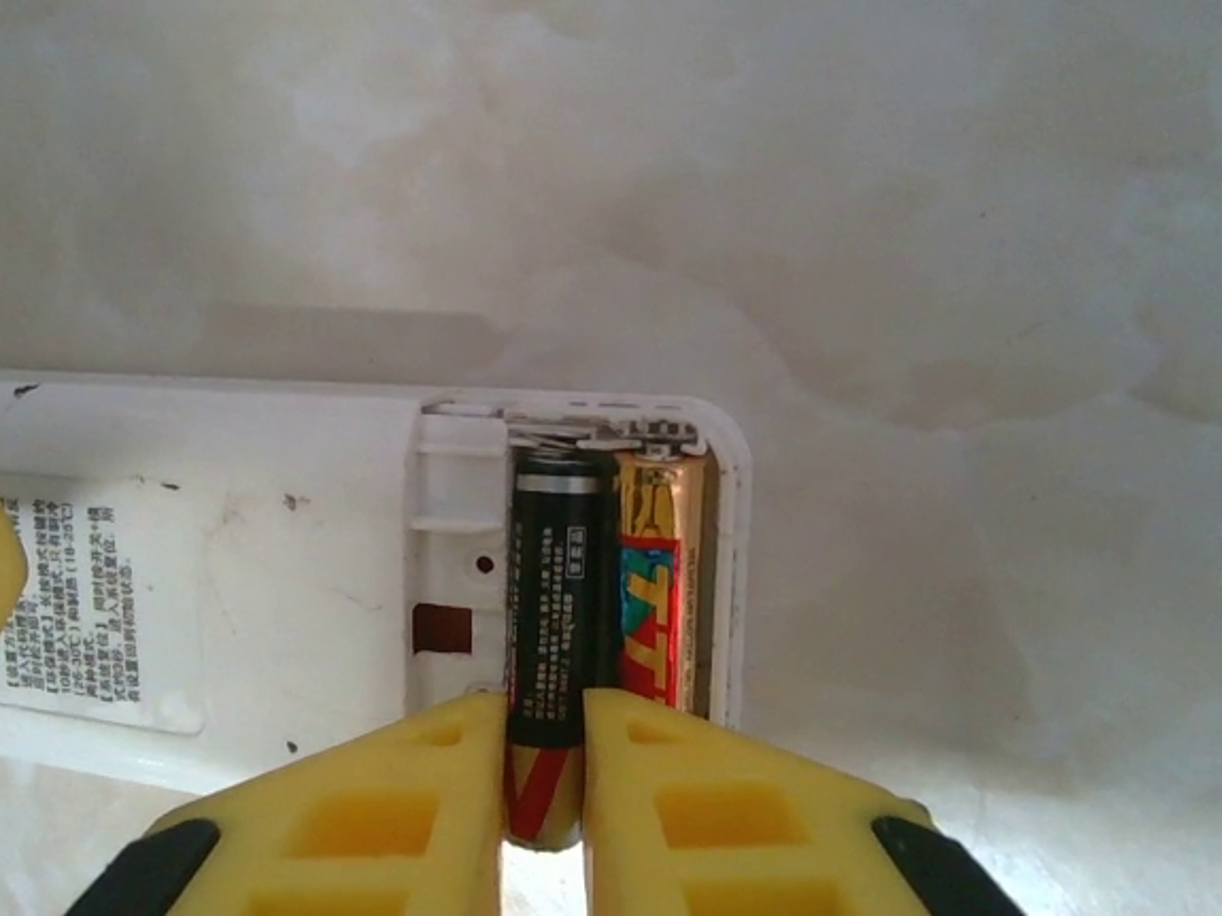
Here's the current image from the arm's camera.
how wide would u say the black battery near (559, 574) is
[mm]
12 millimeters
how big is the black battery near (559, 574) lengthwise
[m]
0.043 meters
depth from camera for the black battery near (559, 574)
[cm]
9.0 centimeters
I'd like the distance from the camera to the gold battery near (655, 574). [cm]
8.8 centimeters
